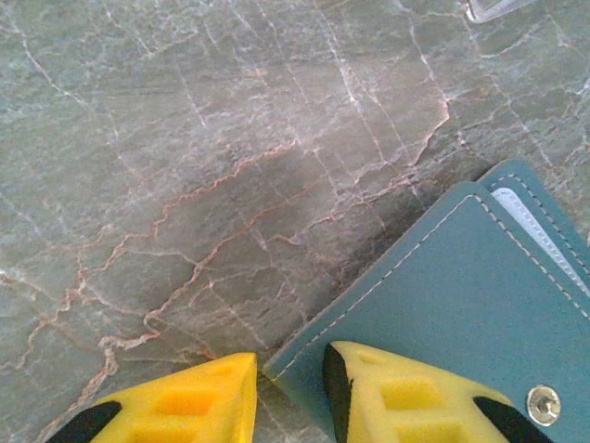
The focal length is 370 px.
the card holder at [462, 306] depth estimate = 89 millimeters
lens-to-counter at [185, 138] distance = 87 millimeters
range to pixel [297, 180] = 92 millimeters
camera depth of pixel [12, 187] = 82 millimeters
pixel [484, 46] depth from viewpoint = 96 millimeters
